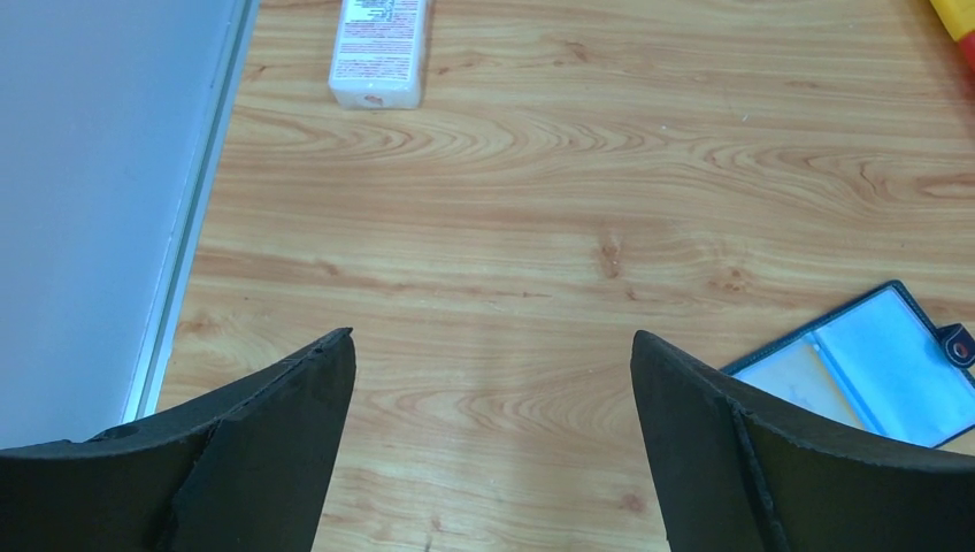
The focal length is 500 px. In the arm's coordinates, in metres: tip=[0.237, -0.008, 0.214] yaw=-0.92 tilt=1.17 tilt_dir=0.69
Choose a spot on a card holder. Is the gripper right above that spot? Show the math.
Card holder: pixel (868, 367)
Spot straight below the gripper: (514, 387)
Error right in the image ≈ 0.238 m
Error up in the image ≈ 0.014 m
Image right, in the arm's axes = (cos(yaw), sin(yaw)) = (cos(-0.92), sin(-0.92)) = (0.606, -0.796)
Image up, in the arm's axes = (-sin(yaw), cos(yaw)) = (0.796, 0.606)
Move = error right × image right + error up × image up = 0.238 × (0.606, -0.796) + 0.014 × (0.796, 0.606) = (0.155, -0.181) m
Goal = tip + move = (0.237, -0.008) + (0.155, -0.181) = (0.392, -0.189) m
Distance to move = √(0.155² + (-0.181)²) = 0.238 m
Lined up (within 0.02 m)? 0.238 ≥ 0.02, so no
